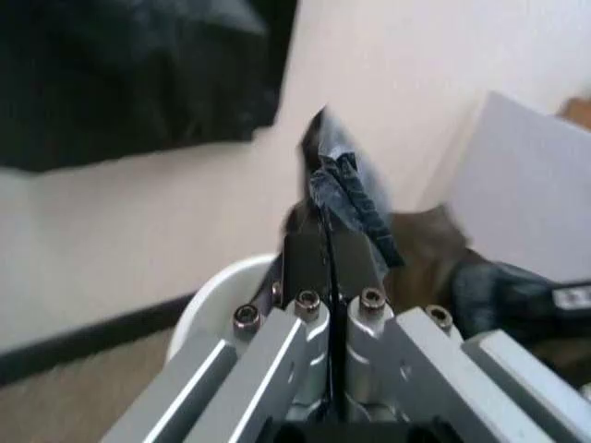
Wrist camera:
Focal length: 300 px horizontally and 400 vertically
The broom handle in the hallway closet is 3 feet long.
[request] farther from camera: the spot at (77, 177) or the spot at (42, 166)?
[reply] spot at (77, 177)
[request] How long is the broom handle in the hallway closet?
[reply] The broom handle is 3 feet long.
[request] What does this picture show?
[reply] My gripper is pinching a piece of dark, crinkled plastic above a round white container, with a pale wall behind it.
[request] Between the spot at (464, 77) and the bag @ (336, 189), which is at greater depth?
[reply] spot at (464, 77)
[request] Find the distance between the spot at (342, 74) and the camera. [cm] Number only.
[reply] 55.8
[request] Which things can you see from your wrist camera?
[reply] Gripper, dark plastic, white container, pale wall, carpet
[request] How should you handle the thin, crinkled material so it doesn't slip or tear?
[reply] Pinch it firmly and move slowly
